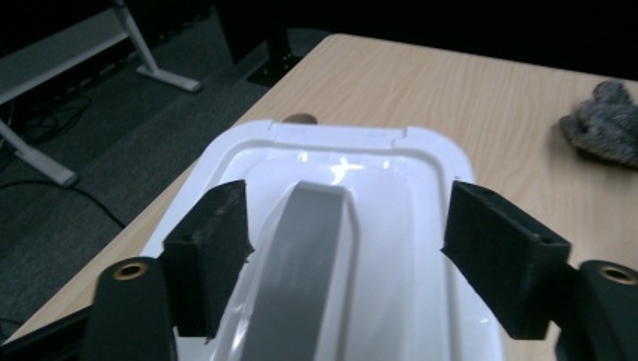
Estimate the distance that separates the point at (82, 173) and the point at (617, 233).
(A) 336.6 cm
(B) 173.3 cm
B
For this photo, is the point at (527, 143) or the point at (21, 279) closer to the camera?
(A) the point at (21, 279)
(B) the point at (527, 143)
B
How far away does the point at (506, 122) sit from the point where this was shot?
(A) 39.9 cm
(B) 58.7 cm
A
